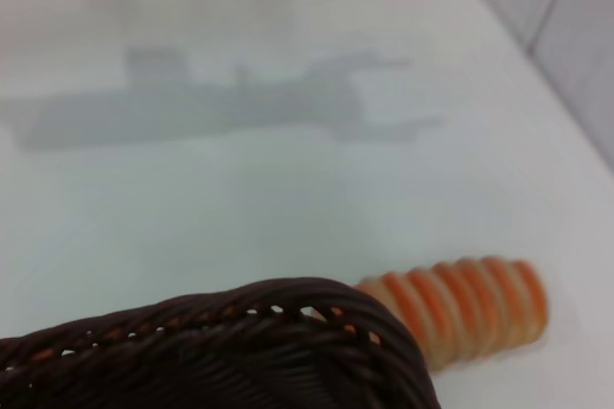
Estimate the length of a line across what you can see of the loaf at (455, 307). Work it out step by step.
Real size ≈ 5.9 cm
Edges: (445, 262), (468, 360)
Size in pixels = √((468 − 445)² + (360 − 262)²) = 101 px
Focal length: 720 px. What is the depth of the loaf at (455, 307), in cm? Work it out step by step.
Distance from the camera = focal length × real size ÷ size in pixels = 720 × 5.9 ÷ 101 = 42.1 cm
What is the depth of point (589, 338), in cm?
44.9
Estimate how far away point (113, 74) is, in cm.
55.8
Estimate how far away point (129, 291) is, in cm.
44.5
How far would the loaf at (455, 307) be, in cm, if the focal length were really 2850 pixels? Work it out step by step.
Distance from the camera = focal length × real size ÷ size in pixels = 2850 × 5.9 ÷ 101 = 166.5 cm
